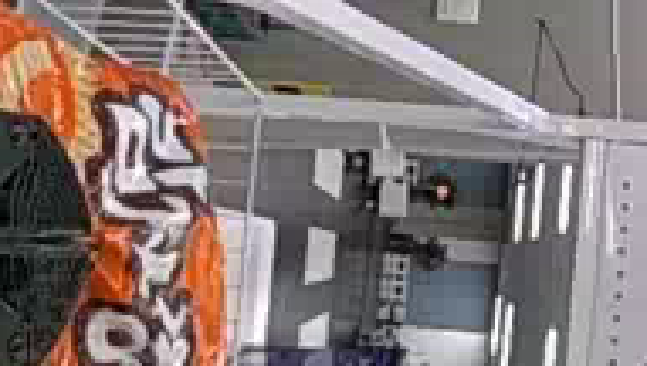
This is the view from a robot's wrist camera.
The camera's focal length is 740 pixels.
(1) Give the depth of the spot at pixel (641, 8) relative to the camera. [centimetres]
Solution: 211.4
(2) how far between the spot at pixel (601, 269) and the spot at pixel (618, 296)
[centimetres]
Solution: 2.3
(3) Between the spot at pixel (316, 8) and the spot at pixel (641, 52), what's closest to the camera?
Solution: spot at pixel (316, 8)
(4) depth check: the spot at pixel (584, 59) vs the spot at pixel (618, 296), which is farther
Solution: spot at pixel (584, 59)
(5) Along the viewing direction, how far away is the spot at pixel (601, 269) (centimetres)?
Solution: 53.1
